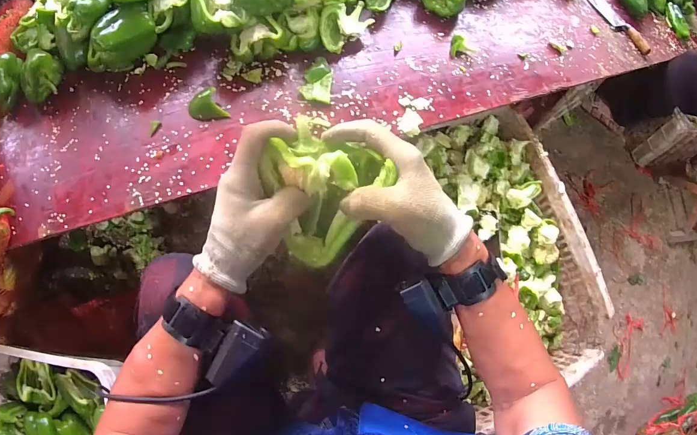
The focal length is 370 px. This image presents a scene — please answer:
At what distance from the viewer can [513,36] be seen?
59.8 centimetres

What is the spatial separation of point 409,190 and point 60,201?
0.477 meters

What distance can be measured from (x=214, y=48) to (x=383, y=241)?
0.403 meters

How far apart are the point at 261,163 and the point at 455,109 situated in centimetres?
34.5

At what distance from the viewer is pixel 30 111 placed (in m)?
0.446

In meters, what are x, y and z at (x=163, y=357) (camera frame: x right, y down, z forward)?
(-0.158, 0.129, 0.280)

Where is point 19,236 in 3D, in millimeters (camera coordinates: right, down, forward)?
(-485, 52, 389)

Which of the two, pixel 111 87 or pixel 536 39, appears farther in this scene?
pixel 536 39

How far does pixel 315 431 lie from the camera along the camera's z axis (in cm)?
36.3

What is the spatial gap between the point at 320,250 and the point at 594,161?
1021 millimetres

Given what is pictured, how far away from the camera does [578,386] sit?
739 millimetres

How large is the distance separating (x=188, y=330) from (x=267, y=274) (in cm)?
51.4

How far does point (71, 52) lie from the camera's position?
1.395 ft

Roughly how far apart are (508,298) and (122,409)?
0.377 m

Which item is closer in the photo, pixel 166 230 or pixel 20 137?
pixel 20 137

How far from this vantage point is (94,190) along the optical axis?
42.7cm

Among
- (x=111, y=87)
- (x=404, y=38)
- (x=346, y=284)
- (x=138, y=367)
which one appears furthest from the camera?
(x=404, y=38)

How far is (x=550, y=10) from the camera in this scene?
656mm

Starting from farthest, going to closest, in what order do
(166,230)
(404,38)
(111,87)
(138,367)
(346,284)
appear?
1. (166,230)
2. (404,38)
3. (111,87)
4. (346,284)
5. (138,367)

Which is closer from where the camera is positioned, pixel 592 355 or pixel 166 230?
pixel 592 355

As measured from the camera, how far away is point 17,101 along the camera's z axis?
16.98 inches

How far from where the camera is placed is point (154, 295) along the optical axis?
337 mm

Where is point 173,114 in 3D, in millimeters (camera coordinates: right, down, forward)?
(-252, -143, 475)
